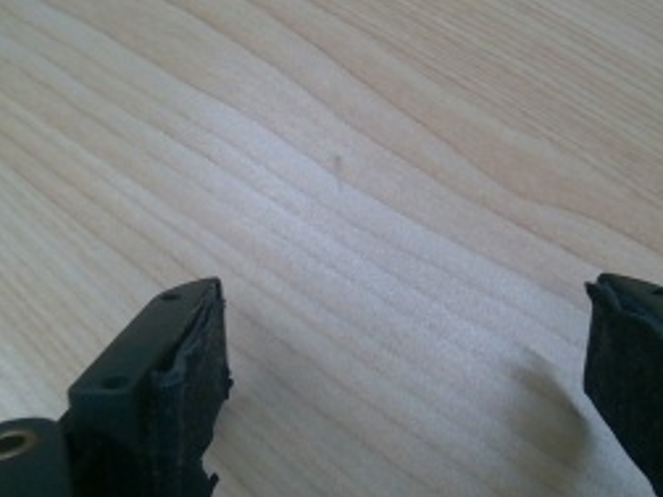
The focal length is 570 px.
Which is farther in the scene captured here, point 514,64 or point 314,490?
point 514,64

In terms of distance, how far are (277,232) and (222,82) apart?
0.150 feet

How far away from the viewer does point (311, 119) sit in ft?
0.458

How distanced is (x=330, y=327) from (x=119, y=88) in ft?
0.266

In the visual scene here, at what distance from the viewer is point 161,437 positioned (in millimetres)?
66

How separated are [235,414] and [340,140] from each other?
0.067 m

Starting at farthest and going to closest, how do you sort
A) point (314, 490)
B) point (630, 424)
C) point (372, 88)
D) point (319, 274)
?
point (372, 88)
point (319, 274)
point (314, 490)
point (630, 424)

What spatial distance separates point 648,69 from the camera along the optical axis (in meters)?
0.150

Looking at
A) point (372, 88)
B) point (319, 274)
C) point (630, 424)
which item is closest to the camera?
point (630, 424)

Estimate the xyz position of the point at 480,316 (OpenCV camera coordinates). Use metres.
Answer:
(0.030, 0.014, 0.115)

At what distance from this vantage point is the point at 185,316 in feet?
0.260

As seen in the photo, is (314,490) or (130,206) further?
(130,206)

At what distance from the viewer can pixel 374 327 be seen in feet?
0.373

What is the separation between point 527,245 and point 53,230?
0.333ft

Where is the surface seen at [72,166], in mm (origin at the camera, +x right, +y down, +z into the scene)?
(-58, -18, 132)

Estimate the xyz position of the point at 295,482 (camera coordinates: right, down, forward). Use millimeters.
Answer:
(-6, 41, 100)

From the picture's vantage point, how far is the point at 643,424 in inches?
2.98

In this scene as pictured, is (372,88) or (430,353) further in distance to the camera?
(372,88)

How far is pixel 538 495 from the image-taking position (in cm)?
9.9

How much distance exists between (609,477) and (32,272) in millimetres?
119

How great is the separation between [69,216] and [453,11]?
0.112 m

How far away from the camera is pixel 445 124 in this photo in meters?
0.139

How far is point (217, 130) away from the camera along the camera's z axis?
0.138 metres
